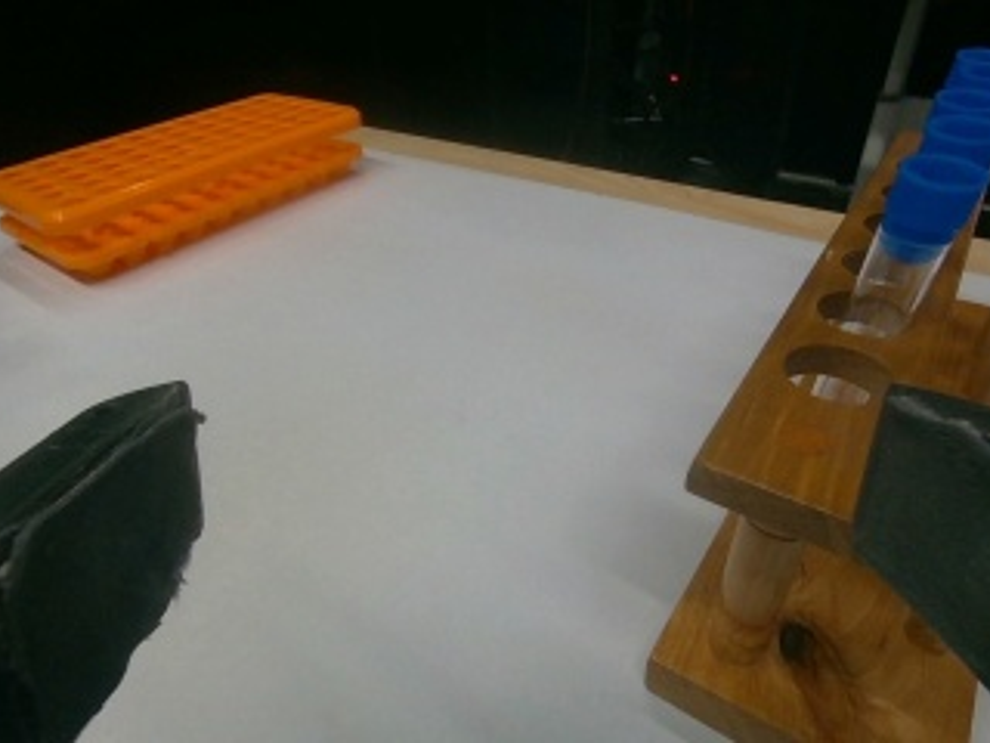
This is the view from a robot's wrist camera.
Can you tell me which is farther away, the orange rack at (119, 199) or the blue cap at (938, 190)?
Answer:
the orange rack
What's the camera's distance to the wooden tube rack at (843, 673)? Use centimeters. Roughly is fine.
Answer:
16 cm
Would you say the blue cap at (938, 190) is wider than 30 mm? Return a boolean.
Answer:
false
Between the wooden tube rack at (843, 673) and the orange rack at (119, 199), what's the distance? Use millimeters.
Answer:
417 mm
